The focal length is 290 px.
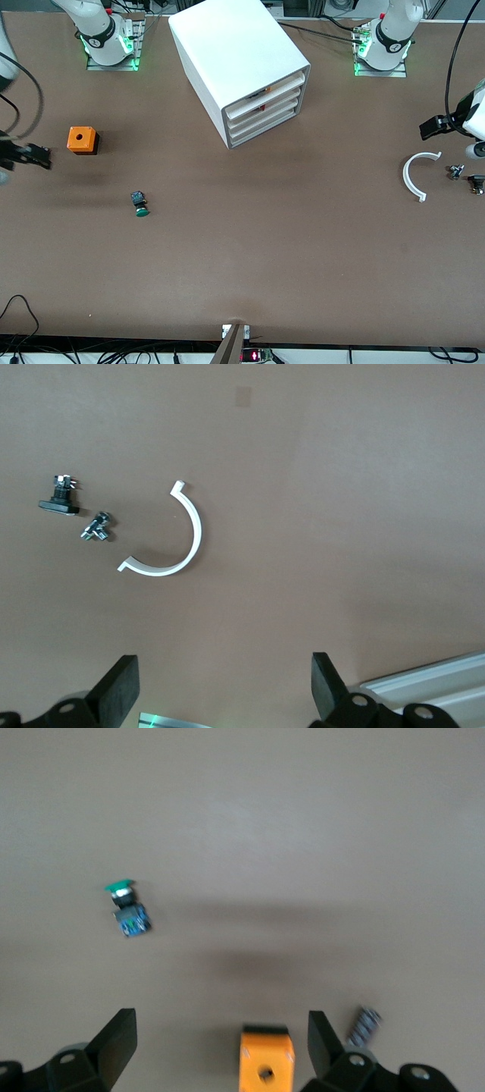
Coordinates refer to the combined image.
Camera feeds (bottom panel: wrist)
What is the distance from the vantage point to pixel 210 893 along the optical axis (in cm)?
43.6

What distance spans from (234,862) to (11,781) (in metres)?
0.340

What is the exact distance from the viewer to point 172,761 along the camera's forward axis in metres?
0.408

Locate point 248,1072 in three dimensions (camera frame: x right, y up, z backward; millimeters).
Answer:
(6, -227, -409)

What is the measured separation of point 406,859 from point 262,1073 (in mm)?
368

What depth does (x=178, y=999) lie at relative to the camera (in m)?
0.463

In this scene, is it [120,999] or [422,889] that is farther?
[120,999]

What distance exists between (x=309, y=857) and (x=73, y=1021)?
45.5 cm

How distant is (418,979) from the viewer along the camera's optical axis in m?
0.447

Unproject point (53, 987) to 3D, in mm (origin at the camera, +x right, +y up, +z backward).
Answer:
(-306, -123, -465)

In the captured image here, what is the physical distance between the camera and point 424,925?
43.4cm

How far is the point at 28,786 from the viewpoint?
418 millimetres

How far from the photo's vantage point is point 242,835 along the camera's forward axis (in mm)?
421

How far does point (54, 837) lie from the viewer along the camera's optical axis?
1.406 feet

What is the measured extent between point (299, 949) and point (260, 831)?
185 millimetres

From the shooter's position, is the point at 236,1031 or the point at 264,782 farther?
the point at 236,1031

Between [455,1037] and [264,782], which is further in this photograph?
[455,1037]
